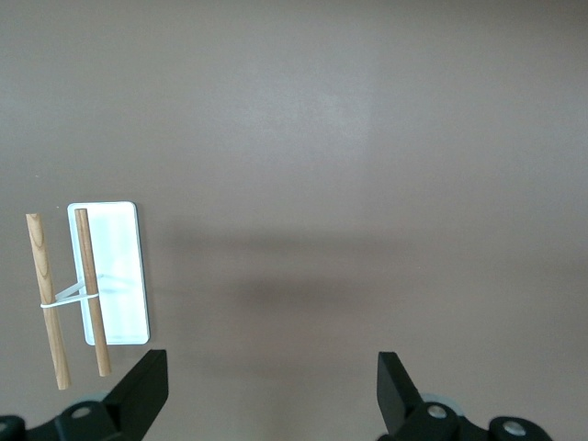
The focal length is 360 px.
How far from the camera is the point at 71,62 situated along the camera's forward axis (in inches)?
20.76

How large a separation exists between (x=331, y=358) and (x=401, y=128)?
0.394 m

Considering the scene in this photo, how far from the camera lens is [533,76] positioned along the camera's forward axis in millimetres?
524

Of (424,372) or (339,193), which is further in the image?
(424,372)

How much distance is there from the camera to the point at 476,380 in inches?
24.00

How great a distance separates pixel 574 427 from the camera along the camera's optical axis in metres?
0.622

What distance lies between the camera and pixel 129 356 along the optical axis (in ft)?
1.999

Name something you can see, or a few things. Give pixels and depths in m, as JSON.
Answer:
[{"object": "rack", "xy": [93, 294], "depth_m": 0.480}]

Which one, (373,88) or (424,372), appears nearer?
(373,88)

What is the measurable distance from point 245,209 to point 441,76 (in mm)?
356

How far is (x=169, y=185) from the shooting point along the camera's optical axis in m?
0.557

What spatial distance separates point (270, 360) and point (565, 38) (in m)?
0.672

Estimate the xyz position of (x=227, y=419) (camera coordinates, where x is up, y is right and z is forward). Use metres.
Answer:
(-0.347, -0.123, 0.629)

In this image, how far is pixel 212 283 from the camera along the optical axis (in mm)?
584

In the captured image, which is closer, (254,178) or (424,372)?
(254,178)

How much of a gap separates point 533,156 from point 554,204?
8.5 centimetres

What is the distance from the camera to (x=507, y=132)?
539mm

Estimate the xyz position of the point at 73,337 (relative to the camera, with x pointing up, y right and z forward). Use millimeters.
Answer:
(-194, -383, 604)
